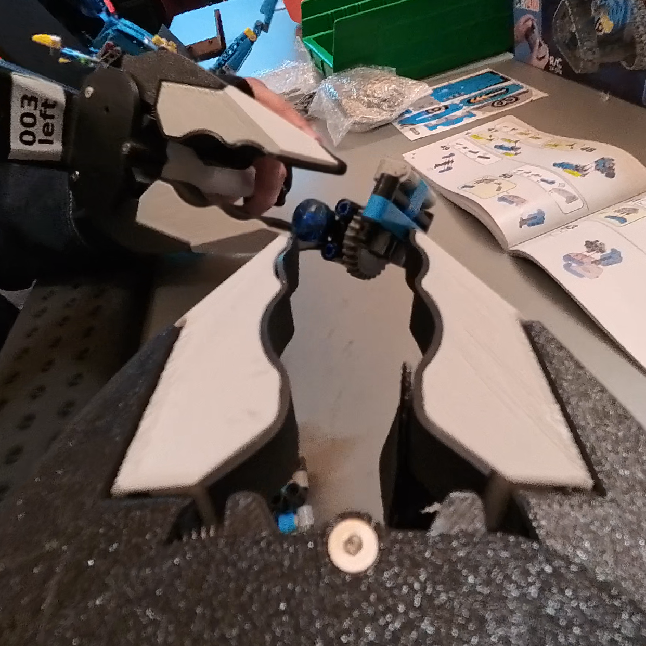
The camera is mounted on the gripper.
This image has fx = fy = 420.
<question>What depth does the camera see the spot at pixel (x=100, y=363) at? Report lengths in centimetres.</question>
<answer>The depth is 29.3 cm.</answer>
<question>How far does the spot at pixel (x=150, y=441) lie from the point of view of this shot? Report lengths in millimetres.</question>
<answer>Close to 73 mm.</answer>
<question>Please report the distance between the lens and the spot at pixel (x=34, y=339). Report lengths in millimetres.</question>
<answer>I'd say 326 mm.</answer>
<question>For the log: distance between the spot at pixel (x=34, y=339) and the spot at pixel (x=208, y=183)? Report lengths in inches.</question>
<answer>I'd say 7.5 in.</answer>
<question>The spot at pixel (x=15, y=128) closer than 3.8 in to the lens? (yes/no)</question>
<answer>No.</answer>
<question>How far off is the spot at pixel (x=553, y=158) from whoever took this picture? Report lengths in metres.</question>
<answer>Somewhere near 0.315 m.</answer>
